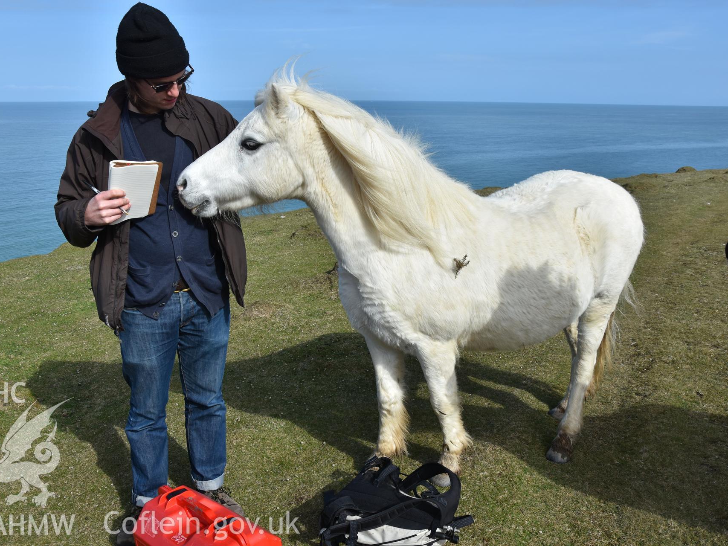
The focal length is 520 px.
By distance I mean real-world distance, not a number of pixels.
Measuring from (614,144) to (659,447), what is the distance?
61.9m

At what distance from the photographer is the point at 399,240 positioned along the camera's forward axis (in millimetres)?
2792

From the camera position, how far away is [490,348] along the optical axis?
3.34 m

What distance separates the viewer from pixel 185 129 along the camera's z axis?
2.64 meters

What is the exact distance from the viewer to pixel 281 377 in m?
4.86

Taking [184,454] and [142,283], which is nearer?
[142,283]

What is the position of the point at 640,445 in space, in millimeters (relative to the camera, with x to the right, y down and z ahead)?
(1881, 1173, 3554)

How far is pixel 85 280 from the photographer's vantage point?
7744mm

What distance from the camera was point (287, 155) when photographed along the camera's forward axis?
2607 mm

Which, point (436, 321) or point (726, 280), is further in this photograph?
point (726, 280)

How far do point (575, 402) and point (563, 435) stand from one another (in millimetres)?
250

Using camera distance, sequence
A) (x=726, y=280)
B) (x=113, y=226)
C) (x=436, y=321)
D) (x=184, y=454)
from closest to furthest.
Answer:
(x=113, y=226), (x=436, y=321), (x=184, y=454), (x=726, y=280)

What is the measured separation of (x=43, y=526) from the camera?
120 inches

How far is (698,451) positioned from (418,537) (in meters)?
2.13

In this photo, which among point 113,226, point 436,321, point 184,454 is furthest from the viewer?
point 184,454

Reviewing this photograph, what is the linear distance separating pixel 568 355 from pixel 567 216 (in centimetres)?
223

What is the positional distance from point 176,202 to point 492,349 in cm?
210

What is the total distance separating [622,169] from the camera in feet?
110

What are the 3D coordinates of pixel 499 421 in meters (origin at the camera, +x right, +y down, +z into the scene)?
(1.04, 1.14, 4.01)

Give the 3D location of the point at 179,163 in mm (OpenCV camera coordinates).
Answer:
(-935, -554, 2618)

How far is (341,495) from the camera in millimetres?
2788

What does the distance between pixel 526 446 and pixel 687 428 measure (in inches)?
45.4

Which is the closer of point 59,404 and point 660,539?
point 660,539
